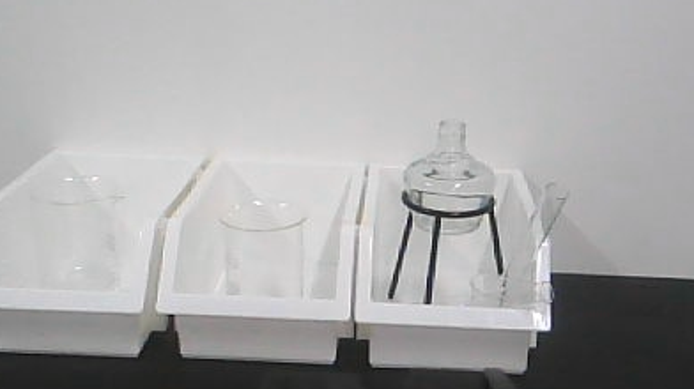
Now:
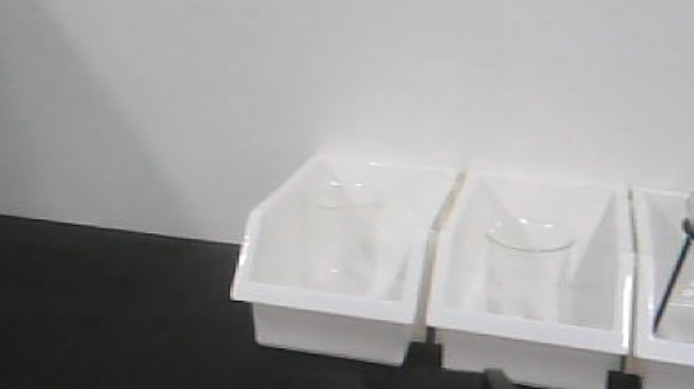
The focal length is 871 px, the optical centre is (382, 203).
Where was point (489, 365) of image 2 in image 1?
[226, 346]
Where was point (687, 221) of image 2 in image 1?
[405, 192]
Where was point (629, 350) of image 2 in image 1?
[351, 317]
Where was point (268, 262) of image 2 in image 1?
out of view
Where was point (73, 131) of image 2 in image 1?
out of view
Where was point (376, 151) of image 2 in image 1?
[116, 143]
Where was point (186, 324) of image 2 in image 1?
out of view
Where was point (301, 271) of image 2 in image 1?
[37, 271]
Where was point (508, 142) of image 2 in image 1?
[248, 127]
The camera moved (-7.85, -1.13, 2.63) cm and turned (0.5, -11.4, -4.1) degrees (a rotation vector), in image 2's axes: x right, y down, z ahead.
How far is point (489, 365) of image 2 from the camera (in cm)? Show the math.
Match in image 1: (226, 346)
Lens distortion: small
With the camera's turn undone = (226, 346) rotated by (-0.5, 11.4, 4.1) degrees = (391, 346)
Shift in x = 391 − 489 = -98 px
Pixels from centre = 391 − 382 = 9 px
Depth = (focal length × move right − pixels from centre × move ahead) ÷ shift = (871 × (-7.85) − 9 × 2.63) ÷ (-98) = (-6837.35 − 23.67) ÷ (-98) = -6861.02 ÷ (-98) = 70.0 cm
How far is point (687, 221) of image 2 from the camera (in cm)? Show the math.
Match in image 1: (405, 192)
Lens distortion: small
With the camera's turn undone = (405, 192) rotated by (-0.5, 11.4, 4.1) degrees = (582, 207)
Shift in x = 582 − 687 = -105 px
Pixels from centre = 582 − 382 = 200 px
Depth = (focal length × move right − pixels from centre × move ahead) ÷ shift = (871 × (-7.85) − 200 × 2.63) ÷ (-105) = (-6837.35 − 526) ÷ (-105) = -7363.35 ÷ (-105) = 70.1 cm
